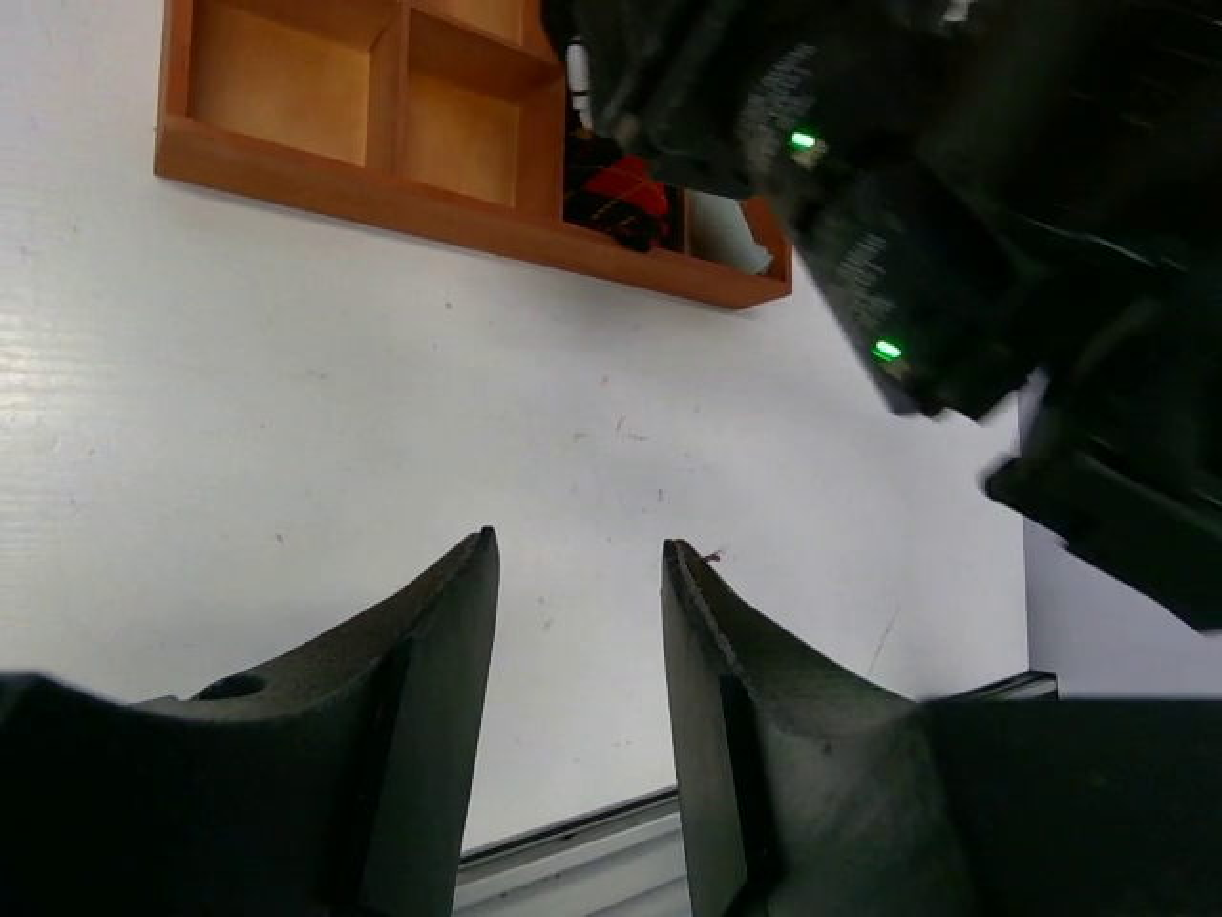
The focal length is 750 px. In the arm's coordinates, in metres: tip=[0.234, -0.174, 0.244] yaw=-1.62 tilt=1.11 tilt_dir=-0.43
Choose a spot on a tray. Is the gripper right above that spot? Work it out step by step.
Tray: pixel (461, 213)
Where the gripper would land: (281, 541)
Offset right in the picture: about 0.060 m
Offset up in the picture: about 0.154 m
Picture right, in the arm's axes = (cos(yaw), sin(yaw)) = (cos(-1.62), sin(-1.62)) = (-0.049, -0.999)
Picture up, in the arm's axes = (-sin(yaw), cos(yaw)) = (0.999, -0.049)
Move = offset right * picture right + offset up * picture up = 0.060 * (-0.049, -0.999) + 0.154 * (0.999, -0.049) = (0.151, -0.067) m
Goal = tip + move = (0.234, -0.174) + (0.151, -0.067) = (0.385, -0.241) m
Distance to move = sqrt(0.151^2 + (-0.067)^2) = 0.165 m
Lined up (within 0.02 m)? 0.165 >= 0.02, so no
